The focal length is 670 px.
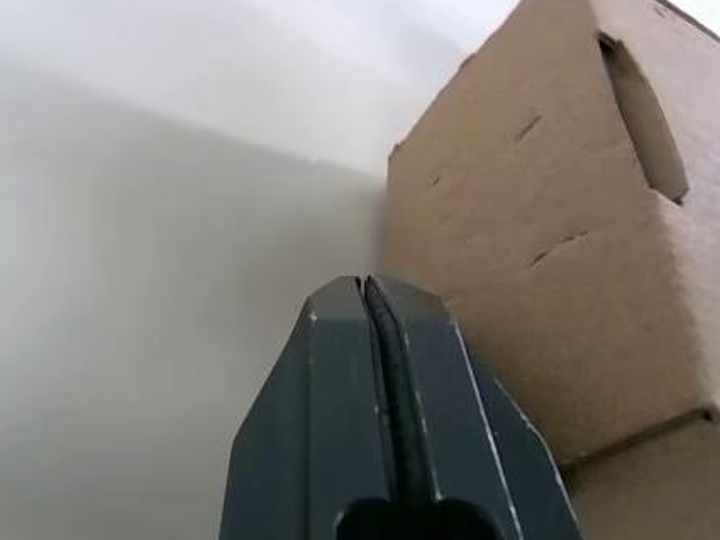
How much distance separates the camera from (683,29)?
0.128 meters

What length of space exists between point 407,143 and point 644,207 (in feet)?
0.237

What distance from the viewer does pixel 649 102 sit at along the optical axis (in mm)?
96

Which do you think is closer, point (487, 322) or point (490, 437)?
point (490, 437)

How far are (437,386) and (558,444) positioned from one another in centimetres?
1.8

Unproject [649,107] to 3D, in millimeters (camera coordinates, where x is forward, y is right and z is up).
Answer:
(96, 40, 23)

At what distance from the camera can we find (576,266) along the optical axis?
83 mm

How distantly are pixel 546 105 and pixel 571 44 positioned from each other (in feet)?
0.035

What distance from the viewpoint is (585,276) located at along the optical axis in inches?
3.19

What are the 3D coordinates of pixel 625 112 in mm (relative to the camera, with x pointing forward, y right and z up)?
(97, 38, 22)

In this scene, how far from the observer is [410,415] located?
0.211 ft

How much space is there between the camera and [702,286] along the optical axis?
73mm

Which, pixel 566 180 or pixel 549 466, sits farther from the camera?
pixel 566 180

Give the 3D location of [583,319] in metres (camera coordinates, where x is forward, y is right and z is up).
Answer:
(0.079, 0.026, -0.006)

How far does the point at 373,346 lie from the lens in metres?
0.071

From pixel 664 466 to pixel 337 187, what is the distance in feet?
0.326

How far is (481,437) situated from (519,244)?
38 mm

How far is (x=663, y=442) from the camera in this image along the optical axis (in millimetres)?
67

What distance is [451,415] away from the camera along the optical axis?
64 millimetres

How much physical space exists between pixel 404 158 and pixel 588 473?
0.280 feet
